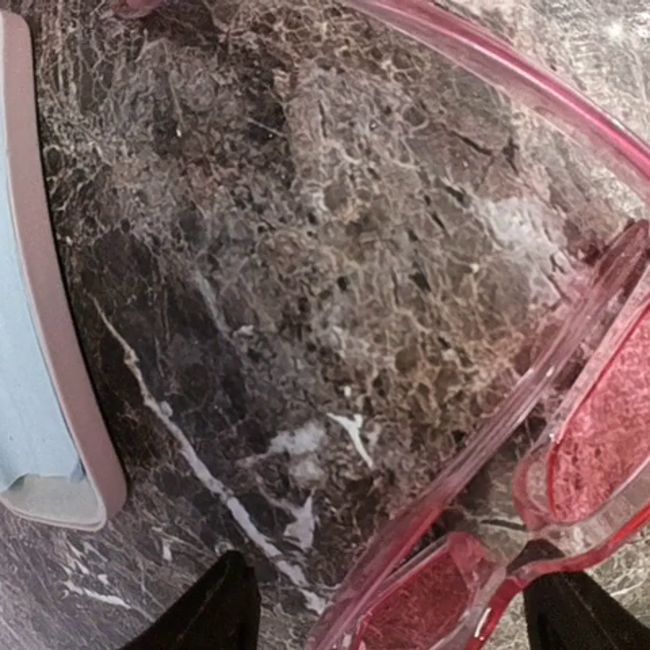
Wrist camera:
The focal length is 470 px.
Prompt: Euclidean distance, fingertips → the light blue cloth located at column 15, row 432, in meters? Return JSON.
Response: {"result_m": 0.134}

